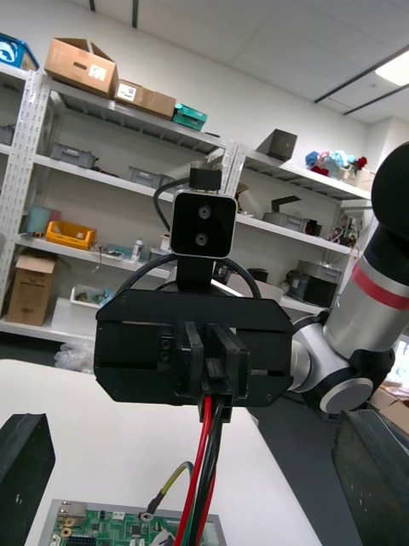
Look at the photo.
(1) Say the depth of the surface at x=309, y=232.
Solution: 3.15 m
(2) Say the depth of the surface at x=153, y=51.
Solution: 2.65 m
(3) Say the depth of the surface at x=175, y=76.
Solution: 2.71 m
